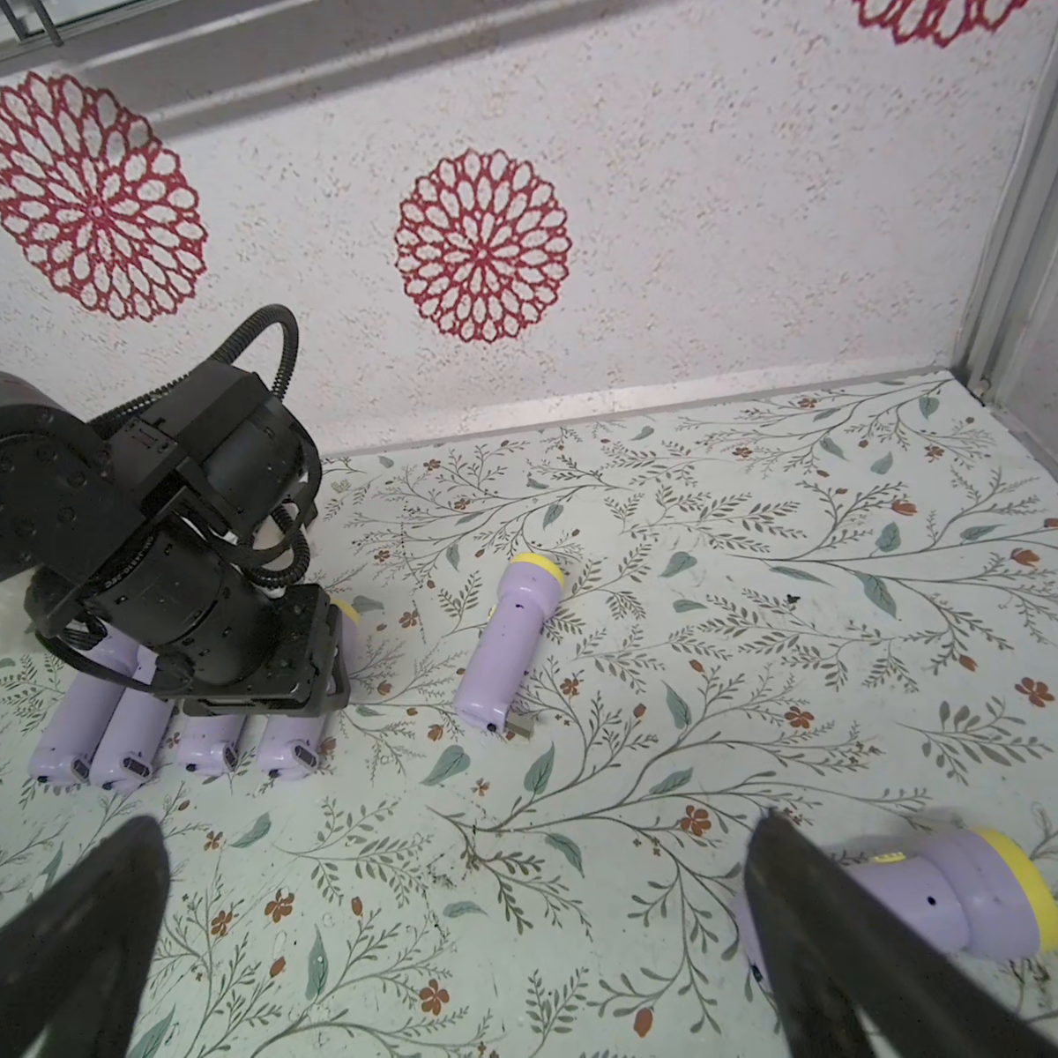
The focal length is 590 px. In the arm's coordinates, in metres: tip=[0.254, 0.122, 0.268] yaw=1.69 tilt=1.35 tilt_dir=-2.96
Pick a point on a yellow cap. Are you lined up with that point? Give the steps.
Yellow cap: pixel (997, 839)
Spot straight below the gripper: below the image
Gap right in the image: about 0.186 m
Gap up in the image: about 0.077 m
Image right, in the arm's axes = (cos(yaw), sin(yaw)) = (cos(1.69), sin(1.69)) = (-0.119, 0.993)
Image up, in the arm's axes = (-sin(yaw), cos(yaw)) = (-0.993, -0.119)
Move = gap right * image right + gap up * image up = 0.186 * (-0.119, 0.993) + 0.077 * (-0.993, -0.119) = (-0.099, 0.176) m
Goal = tip + move = (0.254, 0.122) + (-0.099, 0.176) = (0.155, 0.298) m
Distance to move = sqrt((-0.099)^2 + 0.176^2) = 0.202 m
Lined up (within 0.02 m)? 0.202 >= 0.02, so no
